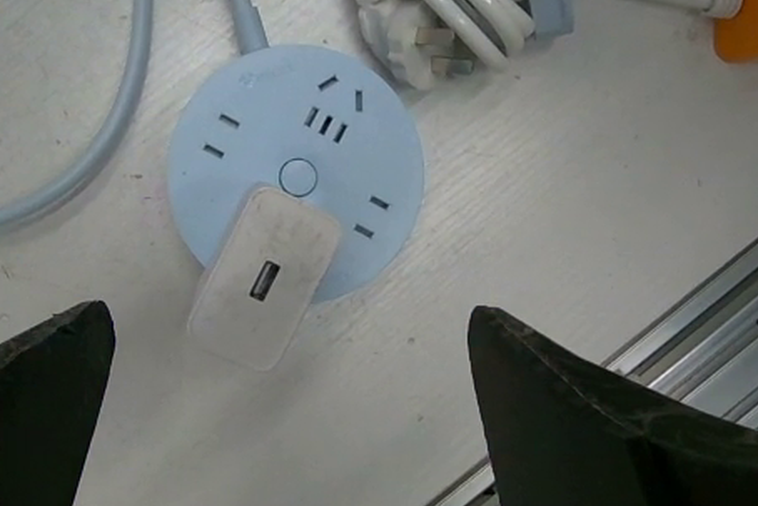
(1) Which side edge of the image is the plug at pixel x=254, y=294 not close to, left or right?
Solution: right
(2) Was the camera aimed too far left to have the plug centred?
Solution: no
